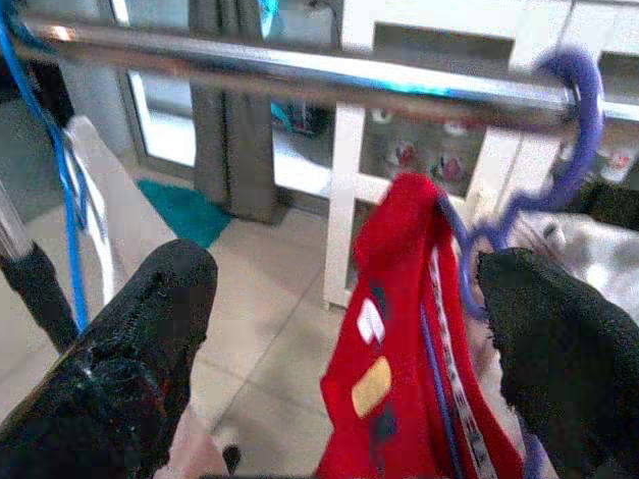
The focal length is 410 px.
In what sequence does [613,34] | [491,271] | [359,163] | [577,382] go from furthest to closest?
[359,163], [613,34], [491,271], [577,382]

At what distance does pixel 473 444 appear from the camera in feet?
0.725

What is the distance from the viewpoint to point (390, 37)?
68.7 cm

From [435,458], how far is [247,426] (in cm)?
81.0

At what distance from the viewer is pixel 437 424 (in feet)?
0.810

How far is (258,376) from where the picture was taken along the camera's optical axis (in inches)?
41.44

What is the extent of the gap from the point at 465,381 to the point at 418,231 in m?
0.098

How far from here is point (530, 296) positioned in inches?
3.37

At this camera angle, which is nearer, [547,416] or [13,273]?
[547,416]

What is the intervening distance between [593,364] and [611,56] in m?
0.690

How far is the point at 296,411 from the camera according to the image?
98.5 centimetres

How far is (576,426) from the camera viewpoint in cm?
7.1

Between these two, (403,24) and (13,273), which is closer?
(13,273)

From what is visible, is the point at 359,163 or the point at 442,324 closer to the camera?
the point at 442,324

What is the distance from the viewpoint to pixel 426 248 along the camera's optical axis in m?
0.273

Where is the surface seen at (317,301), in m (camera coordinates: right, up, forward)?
(-0.007, -0.183, 1.247)

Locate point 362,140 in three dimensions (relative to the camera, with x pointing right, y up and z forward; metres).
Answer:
(0.086, 0.203, 0.836)

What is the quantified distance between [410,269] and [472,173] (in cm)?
57.1

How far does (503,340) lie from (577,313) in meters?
0.022

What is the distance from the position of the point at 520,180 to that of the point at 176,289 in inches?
30.32

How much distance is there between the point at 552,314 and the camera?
3.07 inches

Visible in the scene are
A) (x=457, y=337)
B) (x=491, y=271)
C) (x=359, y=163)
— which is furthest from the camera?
(x=359, y=163)

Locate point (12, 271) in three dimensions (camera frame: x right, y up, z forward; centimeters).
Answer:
(-26.0, -2.7, 35.0)
